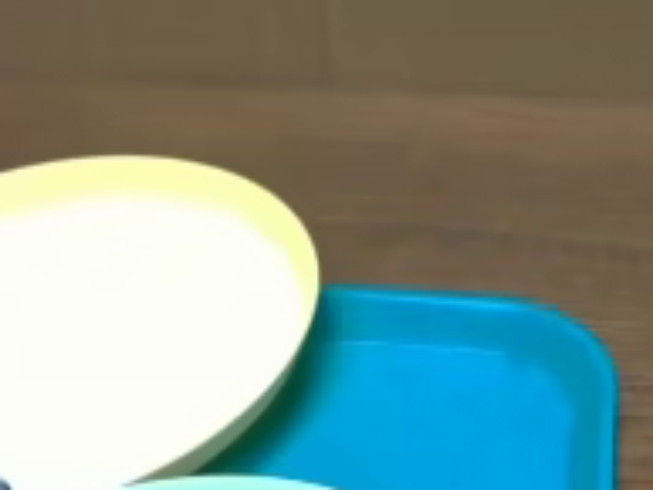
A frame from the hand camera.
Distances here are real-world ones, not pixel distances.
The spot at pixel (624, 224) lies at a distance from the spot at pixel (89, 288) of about 22.8 centimetres.
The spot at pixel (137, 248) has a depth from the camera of 46.4 centimetres.
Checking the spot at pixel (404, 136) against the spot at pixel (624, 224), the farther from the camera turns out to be the spot at pixel (404, 136).
